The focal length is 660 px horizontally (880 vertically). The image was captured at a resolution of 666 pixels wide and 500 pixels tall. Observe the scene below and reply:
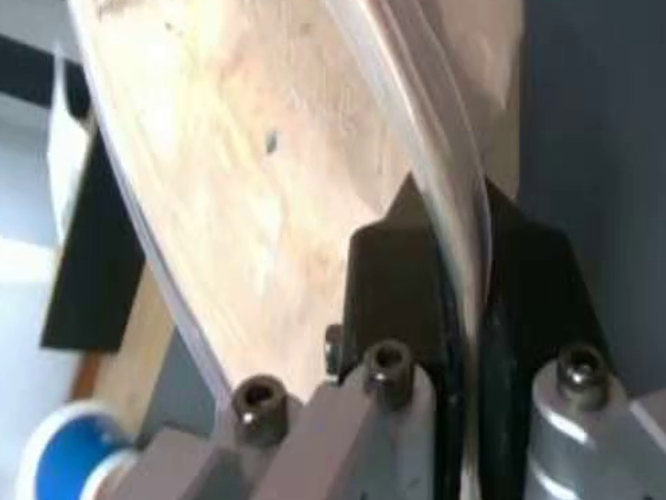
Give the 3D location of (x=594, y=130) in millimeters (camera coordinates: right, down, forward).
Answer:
(86, -29, 205)

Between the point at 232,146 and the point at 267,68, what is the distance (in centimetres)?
2.2

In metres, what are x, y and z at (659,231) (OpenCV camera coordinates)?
(0.095, -0.004, 0.182)

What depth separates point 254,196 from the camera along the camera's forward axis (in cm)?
19.4

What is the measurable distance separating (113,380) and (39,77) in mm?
308

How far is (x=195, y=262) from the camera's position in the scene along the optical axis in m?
0.206

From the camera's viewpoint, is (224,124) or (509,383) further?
(224,124)

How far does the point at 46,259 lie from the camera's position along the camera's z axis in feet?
2.572

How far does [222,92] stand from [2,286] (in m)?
0.652

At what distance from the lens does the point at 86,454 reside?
53.2 cm

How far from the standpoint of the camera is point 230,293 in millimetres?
201

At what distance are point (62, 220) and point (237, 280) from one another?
564 millimetres

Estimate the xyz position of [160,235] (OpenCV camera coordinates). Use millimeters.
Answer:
(-54, -4, 211)

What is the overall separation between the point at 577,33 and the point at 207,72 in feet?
0.408

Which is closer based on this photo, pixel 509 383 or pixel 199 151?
pixel 509 383

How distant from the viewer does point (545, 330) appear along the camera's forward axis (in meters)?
0.100

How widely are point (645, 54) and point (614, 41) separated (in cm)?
1.3

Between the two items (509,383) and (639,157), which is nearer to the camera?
(509,383)

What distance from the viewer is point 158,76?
0.199 meters

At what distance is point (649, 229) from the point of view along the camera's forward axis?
0.605 ft

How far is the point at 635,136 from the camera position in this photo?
191 mm
